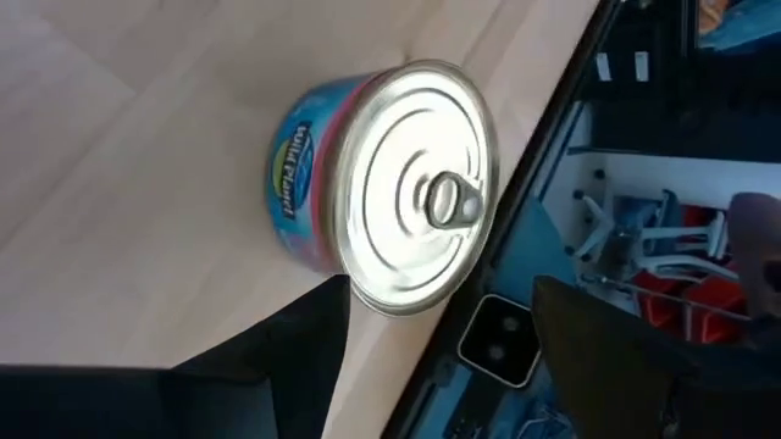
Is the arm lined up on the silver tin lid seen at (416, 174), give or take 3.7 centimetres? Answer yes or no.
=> Yes.
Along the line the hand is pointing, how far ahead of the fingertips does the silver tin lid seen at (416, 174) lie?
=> 0.028 metres.
